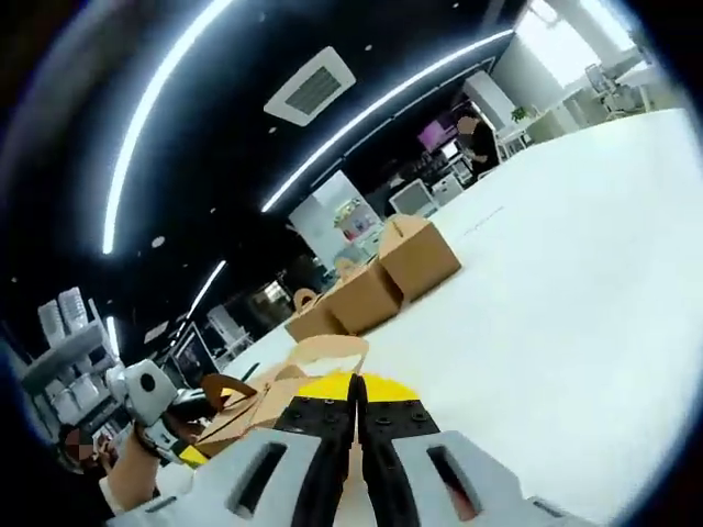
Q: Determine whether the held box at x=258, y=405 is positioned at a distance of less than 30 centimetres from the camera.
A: Yes.
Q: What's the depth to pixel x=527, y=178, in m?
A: ~0.415 metres.
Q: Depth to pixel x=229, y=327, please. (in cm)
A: ~487.2 centimetres.
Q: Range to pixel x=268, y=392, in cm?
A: ~15.6 centimetres.
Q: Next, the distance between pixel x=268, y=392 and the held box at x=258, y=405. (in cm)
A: ~1.6 centimetres.
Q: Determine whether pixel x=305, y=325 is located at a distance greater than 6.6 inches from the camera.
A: Yes.
